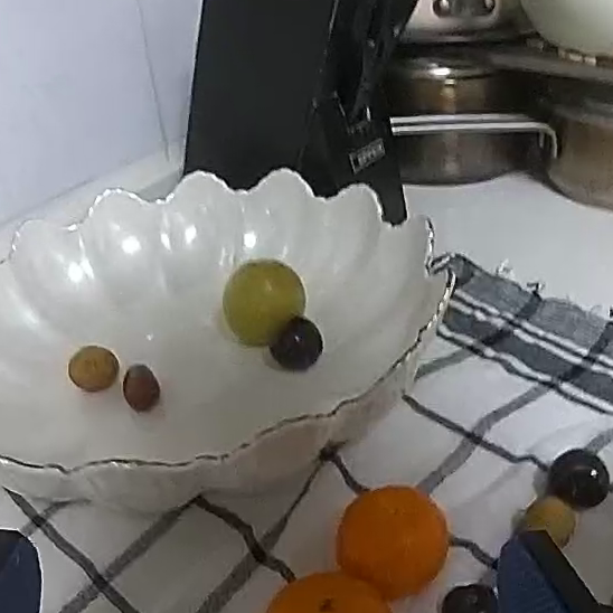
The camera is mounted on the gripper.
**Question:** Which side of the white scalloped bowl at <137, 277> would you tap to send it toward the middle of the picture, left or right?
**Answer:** Left

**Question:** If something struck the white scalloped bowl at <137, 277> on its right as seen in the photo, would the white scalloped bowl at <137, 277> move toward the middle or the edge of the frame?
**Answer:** The edge

